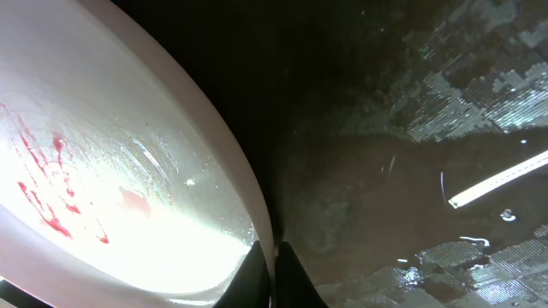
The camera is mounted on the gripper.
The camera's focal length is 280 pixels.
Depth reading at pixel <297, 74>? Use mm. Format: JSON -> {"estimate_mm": 68}
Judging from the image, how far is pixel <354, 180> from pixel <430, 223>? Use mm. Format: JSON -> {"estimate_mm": 26}
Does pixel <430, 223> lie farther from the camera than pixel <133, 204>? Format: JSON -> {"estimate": false}
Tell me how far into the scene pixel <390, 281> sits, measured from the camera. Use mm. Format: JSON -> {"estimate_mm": 99}
